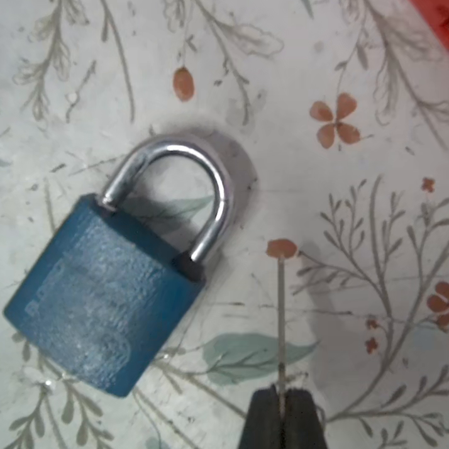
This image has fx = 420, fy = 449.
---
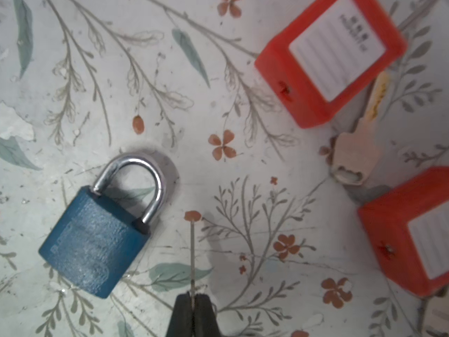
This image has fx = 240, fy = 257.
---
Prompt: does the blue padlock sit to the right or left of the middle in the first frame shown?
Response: Left

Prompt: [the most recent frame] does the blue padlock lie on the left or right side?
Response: Left

